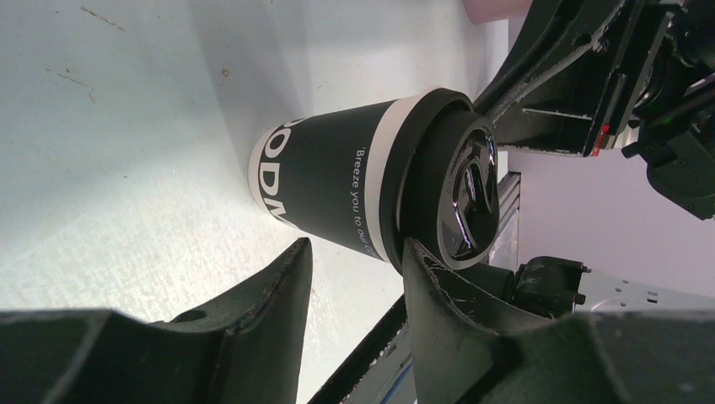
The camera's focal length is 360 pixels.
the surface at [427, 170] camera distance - 13.8 centimetres.
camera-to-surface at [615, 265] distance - 68.7 centimetres.
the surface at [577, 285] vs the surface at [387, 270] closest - The surface at [387, 270].
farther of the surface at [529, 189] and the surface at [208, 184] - The surface at [529, 189].
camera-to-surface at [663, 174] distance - 26.5 centimetres.
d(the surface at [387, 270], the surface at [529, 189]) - 49.5 centimetres.
